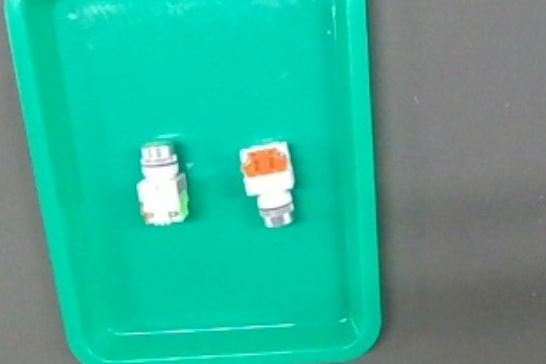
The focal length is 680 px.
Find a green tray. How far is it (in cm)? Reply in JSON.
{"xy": [216, 51], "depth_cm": 52.6}
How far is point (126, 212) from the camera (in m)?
0.562
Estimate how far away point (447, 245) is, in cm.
57.3
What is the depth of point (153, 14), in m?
0.518
